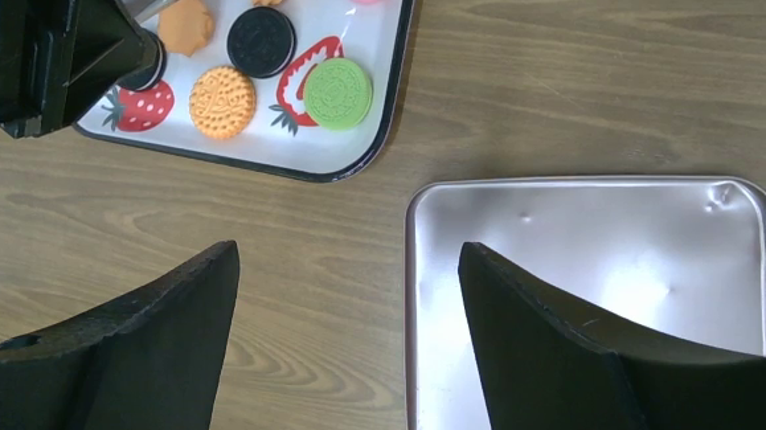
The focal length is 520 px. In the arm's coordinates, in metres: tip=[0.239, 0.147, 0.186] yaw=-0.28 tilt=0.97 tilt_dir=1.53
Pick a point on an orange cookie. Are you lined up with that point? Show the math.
Orange cookie: pixel (224, 101)
Where the gripper would land if lowered vertically: (444, 221)
Error right in the image ~ -0.142 m
Error up in the image ~ 0.081 m
Image right, in the arm's axes = (cos(yaw), sin(yaw)) = (cos(-0.28), sin(-0.28)) = (0.961, -0.276)
Image up, in the arm's axes = (-sin(yaw), cos(yaw)) = (0.276, 0.961)
Move = error right * image right + error up * image up = -0.142 * (0.961, -0.276) + 0.081 * (0.276, 0.961) = (-0.114, 0.117) m
Target = tip + move = (0.239, 0.147) + (-0.114, 0.117) = (0.125, 0.264) m
Distance to move = sqrt((-0.114)**2 + 0.117**2) = 0.163 m
Lined up (within 0.02 m)? 0.163 >= 0.02, so no
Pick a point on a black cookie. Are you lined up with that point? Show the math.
Black cookie: pixel (261, 37)
Where the gripper would land if lowered vertically: (444, 221)
Error right in the image ~ -0.115 m
Error up in the image ~ 0.120 m
Image right, in the arm's axes = (cos(yaw), sin(yaw)) = (cos(-0.28), sin(-0.28)) = (0.961, -0.276)
Image up, in the arm's axes = (-sin(yaw), cos(yaw)) = (0.276, 0.961)
Move = error right * image right + error up * image up = -0.115 * (0.961, -0.276) + 0.120 * (0.276, 0.961) = (-0.077, 0.147) m
Target = tip + move = (0.239, 0.147) + (-0.077, 0.147) = (0.162, 0.294) m
Distance to move = sqrt((-0.077)**2 + 0.147**2) = 0.166 m
Lined up (within 0.02 m)? 0.166 >= 0.02, so no
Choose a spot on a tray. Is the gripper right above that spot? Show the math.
Tray: pixel (664, 252)
Where the gripper would land if lowered vertically: (444, 221)
Error right in the image ~ 0.116 m
Error up in the image ~ -0.016 m
Image right, in the arm's axes = (cos(yaw), sin(yaw)) = (cos(-0.28), sin(-0.28)) = (0.961, -0.276)
Image up, in the arm's axes = (-sin(yaw), cos(yaw)) = (0.276, 0.961)
Move = error right * image right + error up * image up = 0.116 * (0.961, -0.276) + (-0.016) * (0.276, 0.961) = (0.107, -0.047) m
Target = tip + move = (0.239, 0.147) + (0.107, -0.047) = (0.346, 0.100) m
Distance to move = sqrt(0.107**2 + (-0.047)**2) = 0.117 m
Lined up (within 0.02 m)? 0.117 >= 0.02, so no
